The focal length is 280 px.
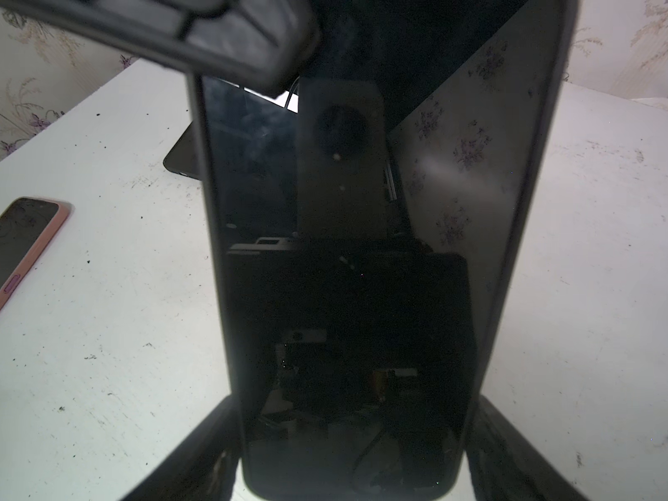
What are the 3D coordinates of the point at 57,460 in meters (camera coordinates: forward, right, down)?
(0.255, -0.234, 0.167)

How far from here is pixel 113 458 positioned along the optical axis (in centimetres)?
25.0

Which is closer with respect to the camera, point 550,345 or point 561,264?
point 550,345

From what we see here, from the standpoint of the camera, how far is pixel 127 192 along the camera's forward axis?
0.379 m

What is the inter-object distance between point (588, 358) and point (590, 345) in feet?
0.039

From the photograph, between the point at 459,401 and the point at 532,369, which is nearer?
the point at 459,401

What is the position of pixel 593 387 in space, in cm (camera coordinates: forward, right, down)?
(22.5, 22.1, 10.9)

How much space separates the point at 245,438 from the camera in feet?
0.272

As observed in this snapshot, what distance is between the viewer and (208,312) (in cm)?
29.6

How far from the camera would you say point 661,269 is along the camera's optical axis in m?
0.257

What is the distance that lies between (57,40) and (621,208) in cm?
81.9

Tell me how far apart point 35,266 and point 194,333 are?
220mm

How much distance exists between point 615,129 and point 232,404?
0.503 meters

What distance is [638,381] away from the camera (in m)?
0.222

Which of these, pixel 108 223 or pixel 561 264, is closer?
pixel 561 264

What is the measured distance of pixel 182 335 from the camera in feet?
0.948

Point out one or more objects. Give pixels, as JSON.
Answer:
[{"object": "phone", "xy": [335, 282]}]

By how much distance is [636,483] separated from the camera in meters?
0.197
